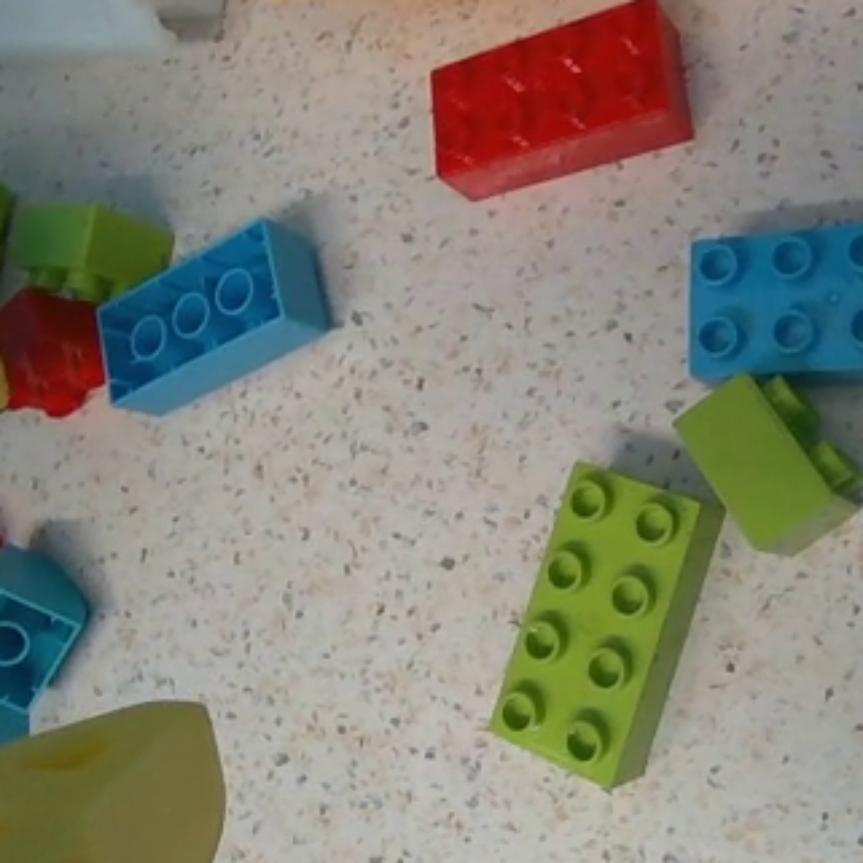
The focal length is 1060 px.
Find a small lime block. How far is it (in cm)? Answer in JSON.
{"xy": [770, 461], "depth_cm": 20.7}
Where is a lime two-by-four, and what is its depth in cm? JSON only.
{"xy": [608, 622], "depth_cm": 22.7}
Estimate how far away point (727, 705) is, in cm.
23.2
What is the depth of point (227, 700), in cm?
28.7
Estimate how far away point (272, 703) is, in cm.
28.1
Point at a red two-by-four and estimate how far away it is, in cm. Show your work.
Position in the image: (560, 95)
Edge pixels: (434, 134), (685, 64)
Apparent size = sqrt((685 - 434)^2 + (134 - 64)^2) = 261 px
True size ≈ 6.5 cm
Depth = focal length * true size / apparent size = 1060 * 6.5 / 261 = 26.4 cm
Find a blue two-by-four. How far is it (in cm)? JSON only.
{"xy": [845, 299], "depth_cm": 22.0}
